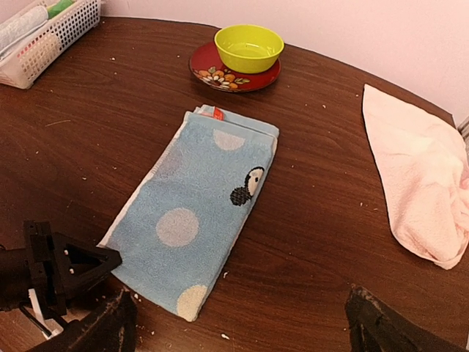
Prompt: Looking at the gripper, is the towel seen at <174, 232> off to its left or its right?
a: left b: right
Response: a

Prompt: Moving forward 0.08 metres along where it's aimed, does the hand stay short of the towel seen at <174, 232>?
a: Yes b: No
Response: a

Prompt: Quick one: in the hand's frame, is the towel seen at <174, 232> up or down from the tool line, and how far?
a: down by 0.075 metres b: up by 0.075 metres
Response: a

